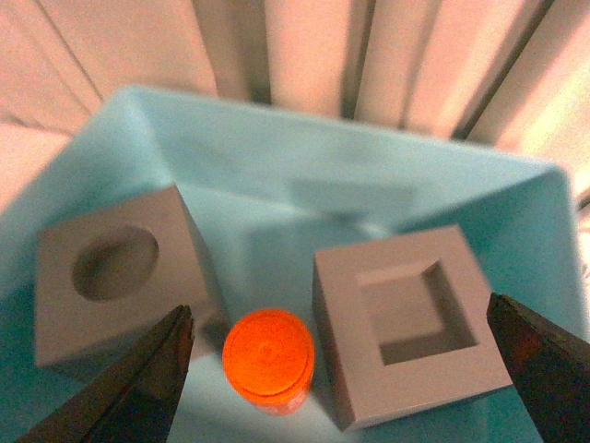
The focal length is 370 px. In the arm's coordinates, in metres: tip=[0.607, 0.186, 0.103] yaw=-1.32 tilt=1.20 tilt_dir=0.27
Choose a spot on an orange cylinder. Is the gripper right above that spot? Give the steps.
Orange cylinder: at (268, 359)
Where the gripper would land: (315, 428)
Offset right in the image ~ -0.023 m
Offset up in the image ~ 0.016 m
Image right, in the arm's axes = (cos(yaw), sin(yaw)) = (cos(-1.32), sin(-1.32)) = (0.248, -0.969)
Image up, in the arm's axes = (-sin(yaw), cos(yaw)) = (0.969, 0.248)
Move = offset right * image right + offset up * image up = -0.023 * (0.248, -0.969) + 0.016 * (0.969, 0.248) = (0.010, 0.026) m
Goal = tip + move = (0.607, 0.186) + (0.010, 0.026) = (0.617, 0.212) m
Distance to move = sqrt(0.010**2 + 0.026**2) = 0.028 m
Lined up (within 0.02 m)? 0.028 >= 0.02, so no
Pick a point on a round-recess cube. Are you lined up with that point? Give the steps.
Round-recess cube: at (114, 272)
Where the gripper would land: (315, 428)
Offset right in the image ~ -0.119 m
Offset up in the image ~ 0.070 m
Image right, in the arm's axes = (cos(yaw), sin(yaw)) = (cos(-1.32), sin(-1.32)) = (0.248, -0.969)
Image up, in the arm's axes = (-sin(yaw), cos(yaw)) = (0.969, 0.248)
Move = offset right * image right + offset up * image up = -0.119 * (0.248, -0.969) + 0.070 * (0.969, 0.248) = (0.038, 0.133) m
Goal = tip + move = (0.607, 0.186) + (0.038, 0.133) = (0.645, 0.319) m
Distance to move = sqrt(0.038**2 + 0.133**2) = 0.138 m
Lined up (within 0.02 m)? 0.138 >= 0.02, so no
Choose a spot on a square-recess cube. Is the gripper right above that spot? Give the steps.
Square-recess cube: at (407, 317)
Where the gripper would land: (315, 428)
Offset right in the image ~ 0.049 m
Offset up in the image ~ 0.040 m
Image right, in the arm's axes = (cos(yaw), sin(yaw)) = (cos(-1.32), sin(-1.32)) = (0.248, -0.969)
Image up, in the arm's axes = (-sin(yaw), cos(yaw)) = (0.969, 0.248)
Move = offset right * image right + offset up * image up = 0.049 * (0.248, -0.969) + 0.040 * (0.969, 0.248) = (0.051, -0.038) m
Goal = tip + move = (0.607, 0.186) + (0.051, -0.038) = (0.658, 0.148) m
Distance to move = sqrt(0.051**2 + (-0.038)**2) = 0.064 m
Lined up (within 0.02 m)? 0.064 >= 0.02, so no
